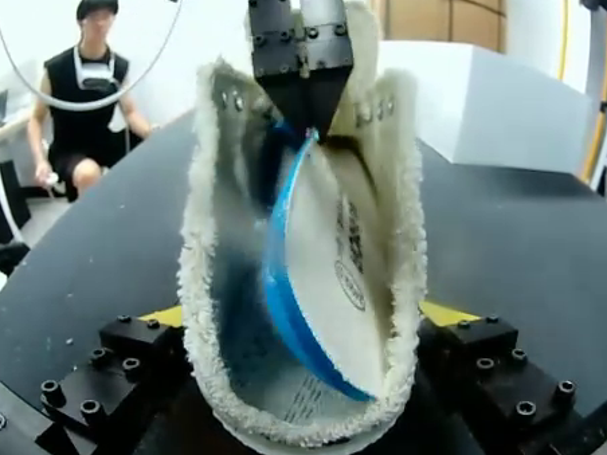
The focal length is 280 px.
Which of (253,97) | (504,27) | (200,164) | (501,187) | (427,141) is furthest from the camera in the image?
(504,27)

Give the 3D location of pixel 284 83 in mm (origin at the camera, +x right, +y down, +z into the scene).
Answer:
(-9, -65, 117)

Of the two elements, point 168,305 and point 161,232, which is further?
point 161,232

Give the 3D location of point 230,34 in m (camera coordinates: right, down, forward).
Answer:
(-0.390, -0.992, 1.193)

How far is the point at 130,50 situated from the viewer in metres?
1.164

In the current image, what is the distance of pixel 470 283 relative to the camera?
14.2 centimetres

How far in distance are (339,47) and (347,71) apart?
12 mm

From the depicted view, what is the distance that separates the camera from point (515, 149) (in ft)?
0.948

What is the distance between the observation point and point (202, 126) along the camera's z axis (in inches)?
3.69

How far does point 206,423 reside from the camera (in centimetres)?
8.1

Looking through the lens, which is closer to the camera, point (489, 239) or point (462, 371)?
point (462, 371)

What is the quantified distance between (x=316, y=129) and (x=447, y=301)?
110 millimetres

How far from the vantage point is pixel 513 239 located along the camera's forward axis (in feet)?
0.573

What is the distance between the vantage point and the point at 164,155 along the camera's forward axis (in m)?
0.293

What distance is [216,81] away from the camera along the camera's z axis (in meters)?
0.098

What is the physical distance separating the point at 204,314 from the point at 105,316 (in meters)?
0.089

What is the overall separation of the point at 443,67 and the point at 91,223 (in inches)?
15.88

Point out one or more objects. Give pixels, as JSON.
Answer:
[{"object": "shoe", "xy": [210, 290]}, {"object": "insole", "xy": [324, 275]}]
